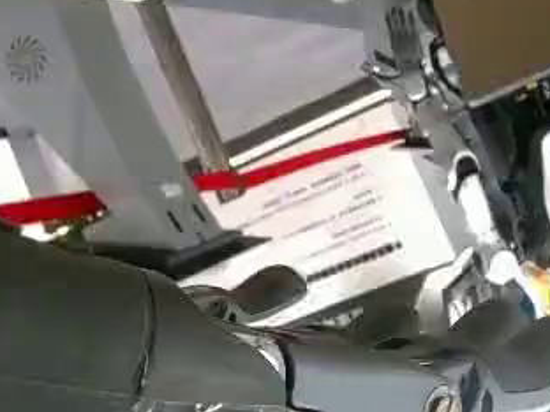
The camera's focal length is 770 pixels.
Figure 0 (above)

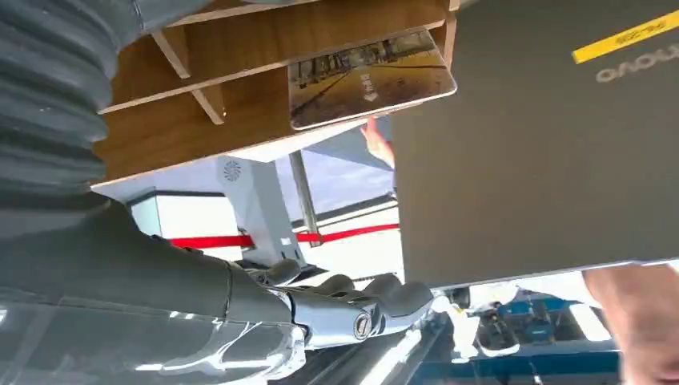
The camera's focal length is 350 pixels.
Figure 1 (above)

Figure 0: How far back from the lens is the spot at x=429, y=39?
2.18 m
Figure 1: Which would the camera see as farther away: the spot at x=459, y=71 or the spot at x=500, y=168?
The spot at x=459, y=71
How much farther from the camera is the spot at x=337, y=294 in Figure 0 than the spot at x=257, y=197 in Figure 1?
6.83 m
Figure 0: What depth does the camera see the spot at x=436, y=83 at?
2.15 m
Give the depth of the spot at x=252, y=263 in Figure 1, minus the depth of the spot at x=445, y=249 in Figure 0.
-6.42 m
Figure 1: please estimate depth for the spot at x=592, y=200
0.20 m
